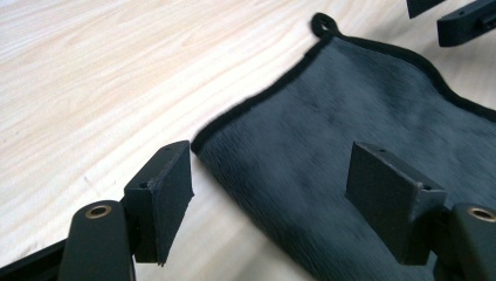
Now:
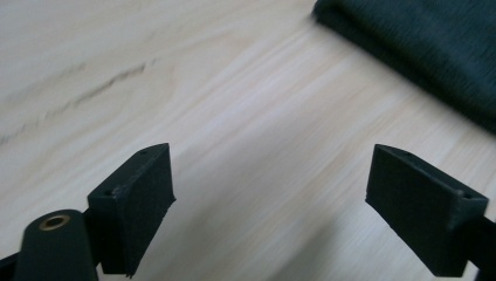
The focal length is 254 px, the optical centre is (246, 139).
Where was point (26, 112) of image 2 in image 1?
out of view
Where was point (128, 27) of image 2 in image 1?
out of view
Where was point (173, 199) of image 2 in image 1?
on the gripper
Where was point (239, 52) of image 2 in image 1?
out of view
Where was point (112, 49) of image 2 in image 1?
out of view
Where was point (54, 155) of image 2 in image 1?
out of view
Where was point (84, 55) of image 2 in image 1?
out of view
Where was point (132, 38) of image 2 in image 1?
out of view
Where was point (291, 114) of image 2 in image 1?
out of view
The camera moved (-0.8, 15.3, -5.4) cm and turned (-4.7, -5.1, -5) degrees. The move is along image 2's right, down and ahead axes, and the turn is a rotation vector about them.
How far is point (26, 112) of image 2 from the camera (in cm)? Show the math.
In image 1: out of view, so can't triangulate
Depth ≈ 14.2 cm
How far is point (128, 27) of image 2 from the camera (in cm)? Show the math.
In image 1: out of view, so can't triangulate
Depth ≈ 17.8 cm
